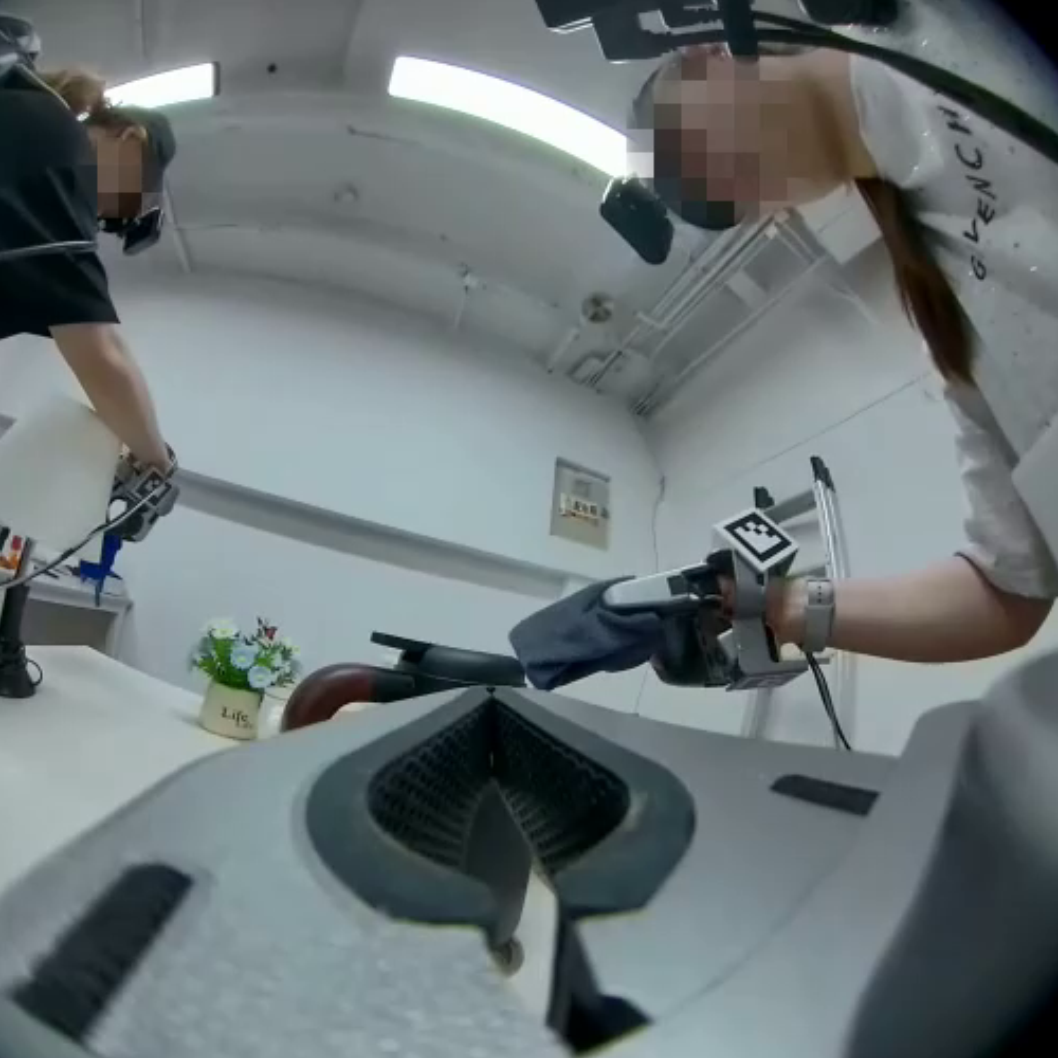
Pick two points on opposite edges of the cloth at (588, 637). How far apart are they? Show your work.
Real span ≈ 7.6 cm
Edges: (568, 596), (605, 672)
Span in pixels = √((605 - 568)² + (672 - 596)²) = 85 px
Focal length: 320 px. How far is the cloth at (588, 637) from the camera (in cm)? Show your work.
Depth = focal length × real span / span in pixels = 320 × 7.6 / 85 = 28.6 cm
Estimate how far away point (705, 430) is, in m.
2.017
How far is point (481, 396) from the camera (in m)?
2.079
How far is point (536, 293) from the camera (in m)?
1.932
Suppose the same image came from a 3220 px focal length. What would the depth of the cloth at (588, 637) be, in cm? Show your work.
Depth = focal length × real span / span in pixels = 3220 × 7.6 / 85 = 287.9 cm
